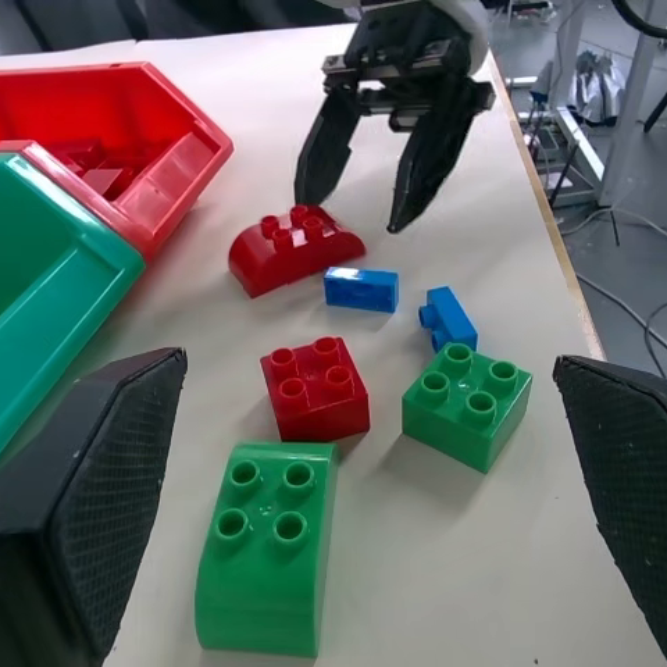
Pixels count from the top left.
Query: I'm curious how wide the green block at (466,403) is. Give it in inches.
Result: Around 1.4 inches
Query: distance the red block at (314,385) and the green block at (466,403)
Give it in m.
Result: Around 0.052 metres
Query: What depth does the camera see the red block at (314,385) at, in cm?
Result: Around 19.1 centimetres
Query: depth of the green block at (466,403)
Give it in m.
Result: Around 0.171 metres
